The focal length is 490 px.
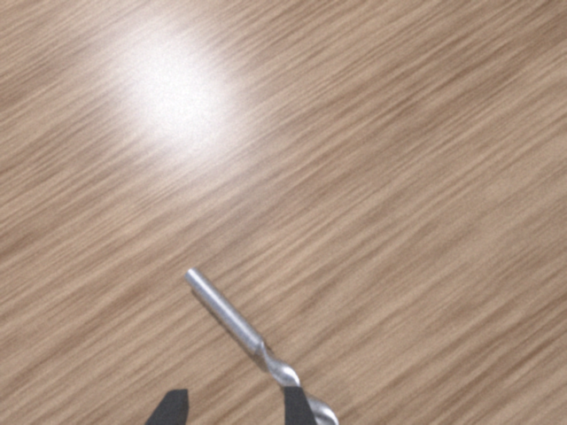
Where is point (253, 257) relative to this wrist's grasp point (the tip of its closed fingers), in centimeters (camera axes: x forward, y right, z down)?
(2.3, 0.2, -2.7)

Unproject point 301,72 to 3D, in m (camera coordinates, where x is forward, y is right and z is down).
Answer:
(0.150, 0.006, -0.043)

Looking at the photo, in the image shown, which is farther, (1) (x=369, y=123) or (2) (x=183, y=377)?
(1) (x=369, y=123)

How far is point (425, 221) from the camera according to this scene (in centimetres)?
12.0

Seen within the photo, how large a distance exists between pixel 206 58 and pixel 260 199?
0.191ft

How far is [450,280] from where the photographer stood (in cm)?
11.2

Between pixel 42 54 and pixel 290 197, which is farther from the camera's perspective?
pixel 42 54

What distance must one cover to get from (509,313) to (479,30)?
8.5 centimetres

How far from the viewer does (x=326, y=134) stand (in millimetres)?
137

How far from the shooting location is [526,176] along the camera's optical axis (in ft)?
0.394

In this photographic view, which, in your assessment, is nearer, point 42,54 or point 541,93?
point 541,93

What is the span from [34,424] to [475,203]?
11.8 cm

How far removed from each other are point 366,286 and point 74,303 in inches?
2.97

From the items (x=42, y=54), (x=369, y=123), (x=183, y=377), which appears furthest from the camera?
(x=42, y=54)

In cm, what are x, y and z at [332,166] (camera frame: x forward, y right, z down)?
(13.2, 1.3, -1.2)

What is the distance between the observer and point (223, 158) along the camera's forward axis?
0.140 metres

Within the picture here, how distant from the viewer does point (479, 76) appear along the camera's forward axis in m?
0.137

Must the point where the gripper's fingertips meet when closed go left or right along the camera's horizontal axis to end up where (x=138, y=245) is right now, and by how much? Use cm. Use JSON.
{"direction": "left", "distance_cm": 3.0}

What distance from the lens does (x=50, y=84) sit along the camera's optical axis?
0.554ft

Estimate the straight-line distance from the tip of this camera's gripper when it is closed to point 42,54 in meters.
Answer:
0.145

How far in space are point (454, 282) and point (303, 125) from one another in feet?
0.197

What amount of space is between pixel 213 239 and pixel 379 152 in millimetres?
50

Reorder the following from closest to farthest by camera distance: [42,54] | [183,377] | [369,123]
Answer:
[183,377] → [369,123] → [42,54]

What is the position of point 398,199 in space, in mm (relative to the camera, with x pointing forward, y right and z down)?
(124, 29, -3)

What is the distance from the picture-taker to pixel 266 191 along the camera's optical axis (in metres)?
0.132

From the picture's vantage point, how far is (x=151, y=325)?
0.396ft
